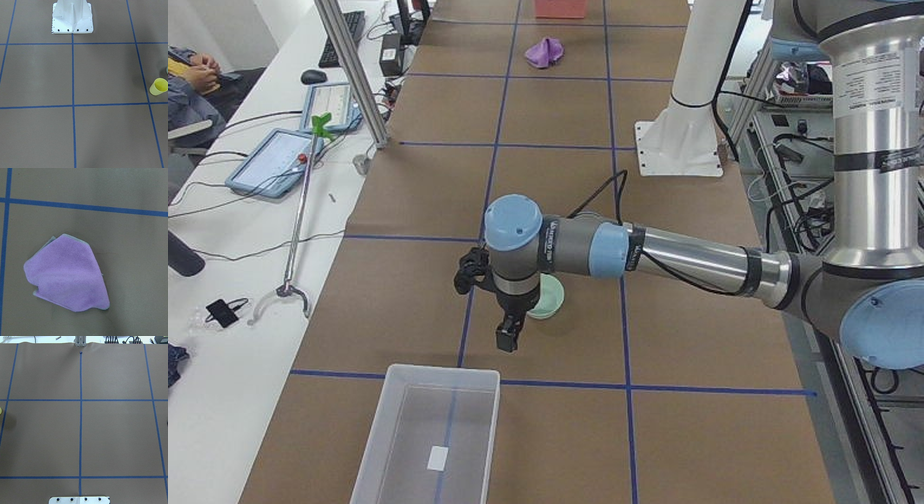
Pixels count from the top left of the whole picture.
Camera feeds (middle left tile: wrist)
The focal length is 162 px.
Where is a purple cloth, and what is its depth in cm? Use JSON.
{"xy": [68, 277], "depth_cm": 28.5}
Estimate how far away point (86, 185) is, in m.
0.336
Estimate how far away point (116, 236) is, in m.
0.338
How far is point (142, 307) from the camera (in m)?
0.343
